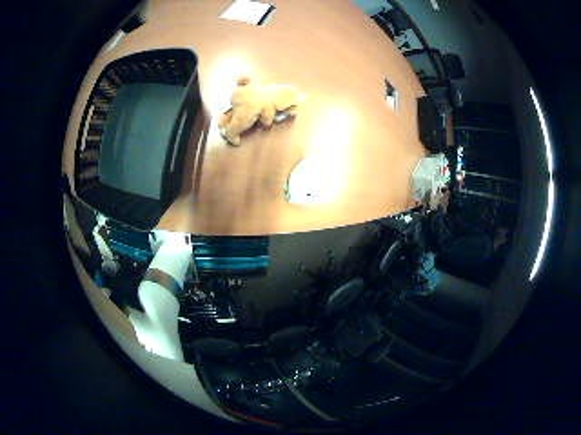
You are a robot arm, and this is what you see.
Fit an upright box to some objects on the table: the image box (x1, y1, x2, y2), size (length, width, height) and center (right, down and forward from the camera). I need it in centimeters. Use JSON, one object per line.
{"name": "tan teddy bear", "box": [218, 78, 305, 145], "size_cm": [17.5, 11.3, 8.9], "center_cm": [-8.6, -23.1, 22.2]}

